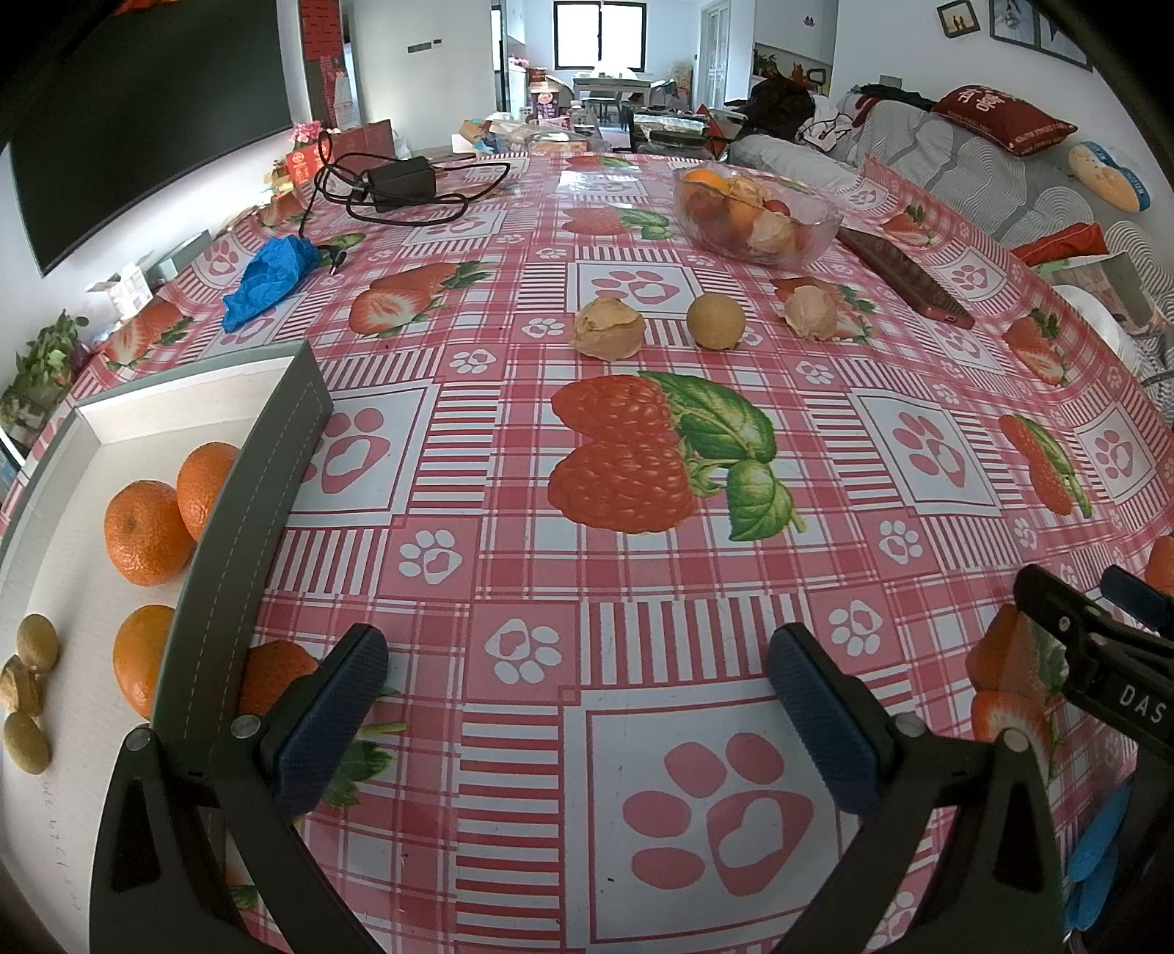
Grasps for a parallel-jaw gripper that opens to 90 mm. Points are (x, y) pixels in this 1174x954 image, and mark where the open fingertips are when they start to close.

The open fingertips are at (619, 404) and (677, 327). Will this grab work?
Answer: No

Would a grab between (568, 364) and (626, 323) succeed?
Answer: Yes

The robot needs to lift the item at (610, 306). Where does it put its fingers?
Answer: [[560, 318], [670, 371]]

